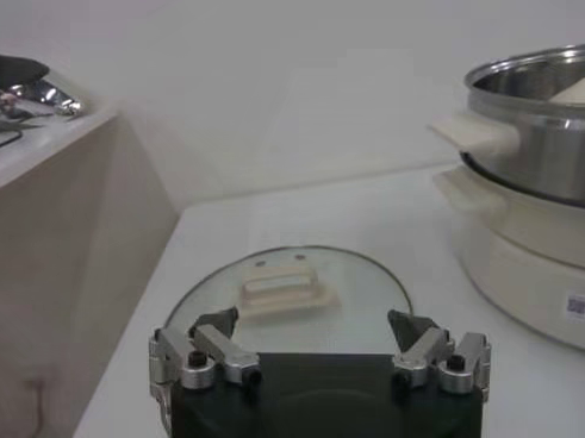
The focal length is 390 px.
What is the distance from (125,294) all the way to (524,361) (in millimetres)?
786

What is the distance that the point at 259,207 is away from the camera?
70.3 cm

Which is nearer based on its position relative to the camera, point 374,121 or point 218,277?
point 218,277

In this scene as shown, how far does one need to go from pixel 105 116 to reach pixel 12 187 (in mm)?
278

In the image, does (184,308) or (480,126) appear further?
(184,308)

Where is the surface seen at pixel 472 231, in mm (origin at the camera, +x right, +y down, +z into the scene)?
(195, 14, 418)

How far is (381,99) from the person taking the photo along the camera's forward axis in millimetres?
677

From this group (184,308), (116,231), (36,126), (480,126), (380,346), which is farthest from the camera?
(116,231)

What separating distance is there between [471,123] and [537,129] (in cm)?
5.8

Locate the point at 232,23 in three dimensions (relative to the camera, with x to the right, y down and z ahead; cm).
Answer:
(-9.5, -31.2, 62.5)

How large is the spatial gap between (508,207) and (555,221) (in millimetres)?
40

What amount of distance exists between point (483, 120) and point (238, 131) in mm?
464

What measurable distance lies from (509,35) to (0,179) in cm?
74.2

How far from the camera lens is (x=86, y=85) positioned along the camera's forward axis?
2.196 feet

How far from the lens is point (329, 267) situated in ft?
1.686

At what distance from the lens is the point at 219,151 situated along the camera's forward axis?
723 mm

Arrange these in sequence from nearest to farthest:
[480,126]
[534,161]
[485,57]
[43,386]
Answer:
[534,161], [480,126], [485,57], [43,386]

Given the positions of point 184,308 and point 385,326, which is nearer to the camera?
point 385,326

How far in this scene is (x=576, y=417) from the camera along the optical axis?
11.67 inches

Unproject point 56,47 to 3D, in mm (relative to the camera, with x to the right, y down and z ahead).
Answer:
(-385, -280, 643)

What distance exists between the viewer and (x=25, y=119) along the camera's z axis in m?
0.609

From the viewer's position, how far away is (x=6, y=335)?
0.933m

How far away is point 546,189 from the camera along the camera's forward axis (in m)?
0.296
